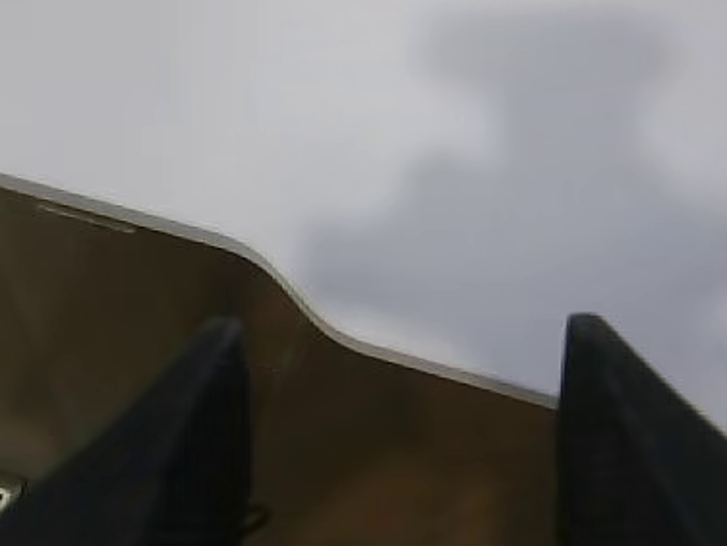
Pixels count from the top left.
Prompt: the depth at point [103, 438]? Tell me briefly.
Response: Depth: 0.091 m.

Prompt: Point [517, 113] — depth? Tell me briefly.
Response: Close to 0.391 m.

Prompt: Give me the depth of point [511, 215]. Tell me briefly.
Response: Approximately 0.374 m.

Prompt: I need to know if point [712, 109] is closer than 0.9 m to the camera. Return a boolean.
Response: True

